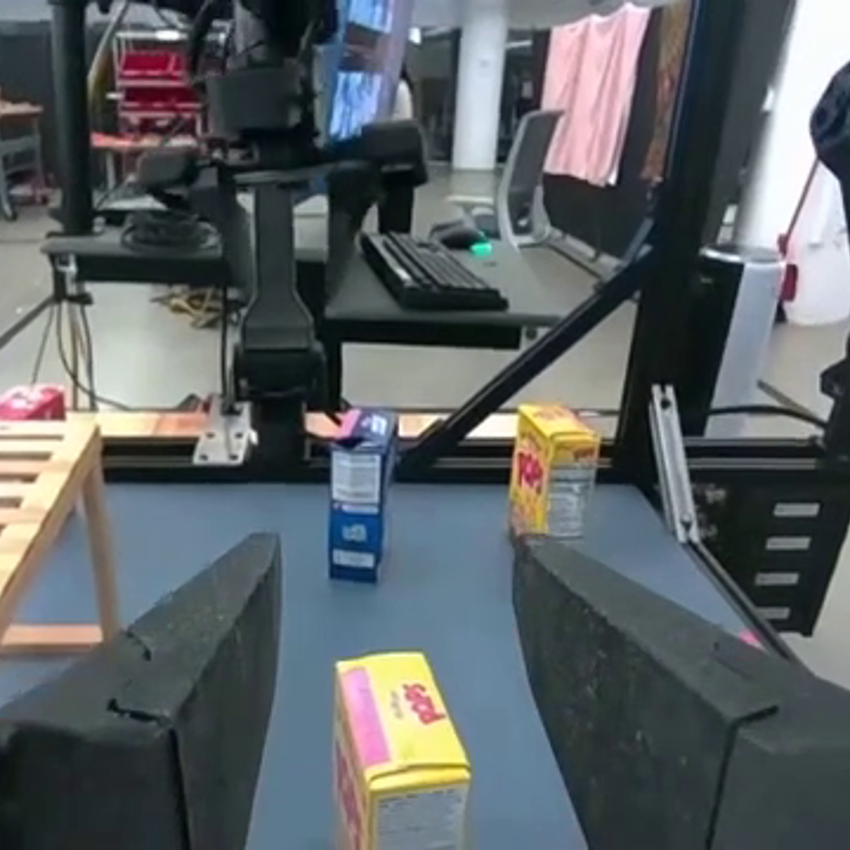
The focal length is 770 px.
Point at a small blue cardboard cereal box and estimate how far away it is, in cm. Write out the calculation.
Position in the image: (362, 459)
Opposite edges: (348, 579), (369, 408)
Size in the image = sqrt((369 - 348)^2 + (579 - 408)^2) = 172 px
Physical size: about 13.8 cm
Distance = focal length * physical size / size in the image = 770 * 13.8 / 172 = 61.8 cm
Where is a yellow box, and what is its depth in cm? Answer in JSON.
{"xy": [400, 754], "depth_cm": 30.0}
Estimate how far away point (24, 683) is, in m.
0.503
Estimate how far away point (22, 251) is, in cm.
513.9
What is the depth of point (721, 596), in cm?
60.3
